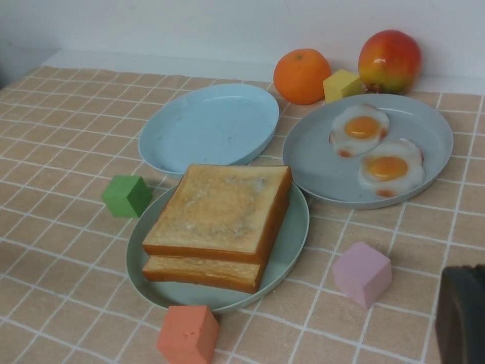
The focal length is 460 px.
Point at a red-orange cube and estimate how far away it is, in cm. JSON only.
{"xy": [187, 333], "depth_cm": 37.0}
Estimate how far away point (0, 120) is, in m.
0.80
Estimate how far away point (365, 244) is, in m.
0.39
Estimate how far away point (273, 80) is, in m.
0.69
